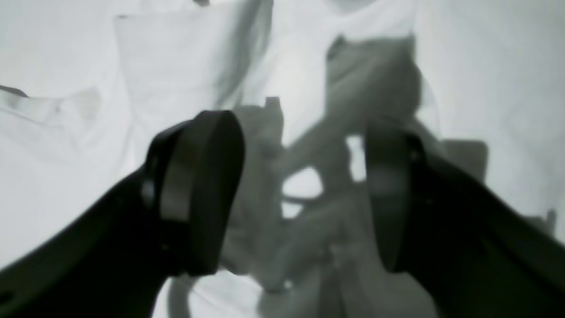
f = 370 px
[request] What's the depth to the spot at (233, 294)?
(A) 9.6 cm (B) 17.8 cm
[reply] B
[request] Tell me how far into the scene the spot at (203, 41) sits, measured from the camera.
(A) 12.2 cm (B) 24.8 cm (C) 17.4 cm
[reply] C
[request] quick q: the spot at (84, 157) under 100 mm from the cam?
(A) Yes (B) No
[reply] B
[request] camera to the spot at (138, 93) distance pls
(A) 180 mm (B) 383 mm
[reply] A
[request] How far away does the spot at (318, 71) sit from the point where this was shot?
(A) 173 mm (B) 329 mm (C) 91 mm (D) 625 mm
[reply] A
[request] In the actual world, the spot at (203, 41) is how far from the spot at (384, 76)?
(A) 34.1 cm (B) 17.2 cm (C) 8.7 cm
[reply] C
